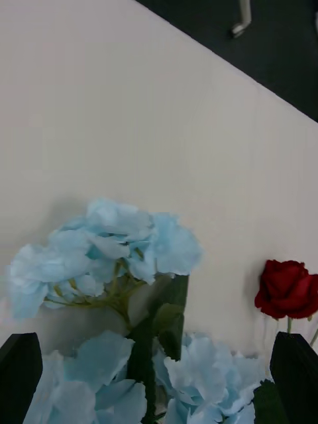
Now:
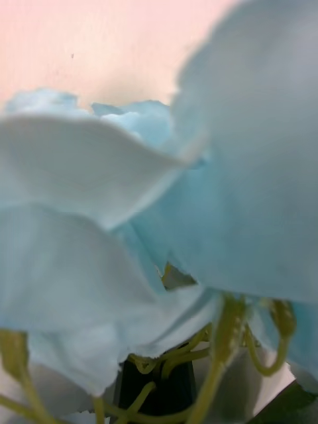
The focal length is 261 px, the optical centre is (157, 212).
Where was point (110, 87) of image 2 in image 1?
[68, 198]
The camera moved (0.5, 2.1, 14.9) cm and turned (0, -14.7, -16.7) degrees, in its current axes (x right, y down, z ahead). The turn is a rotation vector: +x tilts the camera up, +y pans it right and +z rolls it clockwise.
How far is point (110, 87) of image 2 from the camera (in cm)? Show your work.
Match in image 1: (68, 198)
Lens distortion: small
Without the rotation = (68, 198) rotated by (0, 14.7, 16.7) degrees = (145, 184)
Shift in y = 184 − 87 = 97 px
Pixels from centre = 184 − 212 = -28 px
Depth = (focal length × move down − pixels from centre × move ahead) ÷ shift = (261 × 2.1 − (-28) × 14.9) ÷ 97 = (548.1 − (-417.2)) ÷ 97 = 965.3 ÷ 97 = 10.0 cm
